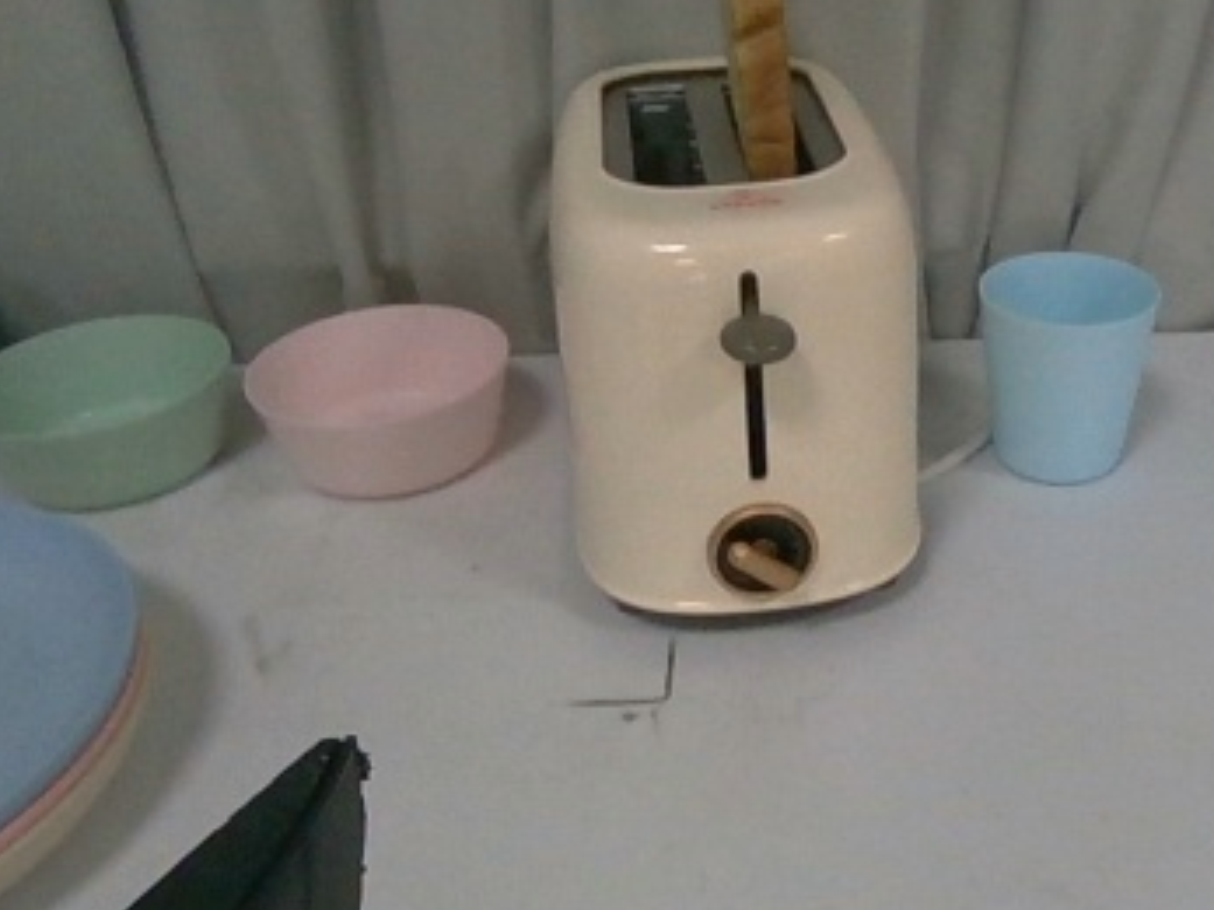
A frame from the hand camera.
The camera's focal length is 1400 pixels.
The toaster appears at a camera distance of forty-six centimetres.
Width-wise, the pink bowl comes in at eleven centimetres.
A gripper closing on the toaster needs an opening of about twelve centimetres.
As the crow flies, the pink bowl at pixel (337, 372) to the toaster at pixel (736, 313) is twenty-nine centimetres.
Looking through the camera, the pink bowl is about sixty-seven centimetres away.
